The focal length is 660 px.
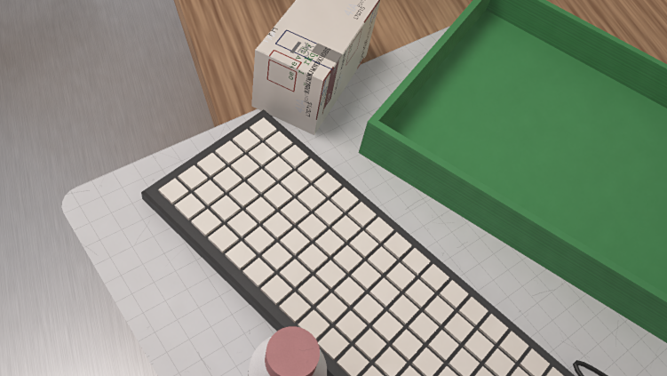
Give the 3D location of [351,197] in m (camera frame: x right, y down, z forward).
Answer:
(0.014, 0.008, 0.531)

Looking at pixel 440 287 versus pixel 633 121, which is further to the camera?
pixel 633 121

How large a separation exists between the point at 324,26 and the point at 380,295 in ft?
0.764

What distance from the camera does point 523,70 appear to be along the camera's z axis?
0.665 meters

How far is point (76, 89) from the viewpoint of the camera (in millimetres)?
1471

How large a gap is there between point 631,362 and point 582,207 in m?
0.139

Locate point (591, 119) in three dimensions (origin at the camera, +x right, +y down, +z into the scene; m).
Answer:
(0.254, -0.067, 0.640)

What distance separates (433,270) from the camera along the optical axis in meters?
0.505

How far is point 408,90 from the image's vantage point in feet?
1.922

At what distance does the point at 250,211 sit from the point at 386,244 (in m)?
0.109

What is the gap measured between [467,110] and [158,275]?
32.1 centimetres

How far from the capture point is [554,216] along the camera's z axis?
56.8 centimetres

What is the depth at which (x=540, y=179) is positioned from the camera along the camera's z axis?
0.589 metres

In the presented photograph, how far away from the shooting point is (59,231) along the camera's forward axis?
1.276 meters

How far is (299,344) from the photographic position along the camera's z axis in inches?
14.55

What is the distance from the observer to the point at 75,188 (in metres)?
0.519

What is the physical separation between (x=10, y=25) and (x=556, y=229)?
4.756ft

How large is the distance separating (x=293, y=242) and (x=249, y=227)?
3.6 cm

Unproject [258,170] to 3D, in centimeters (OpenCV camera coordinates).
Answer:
(-6.1, -1.4, 53.7)
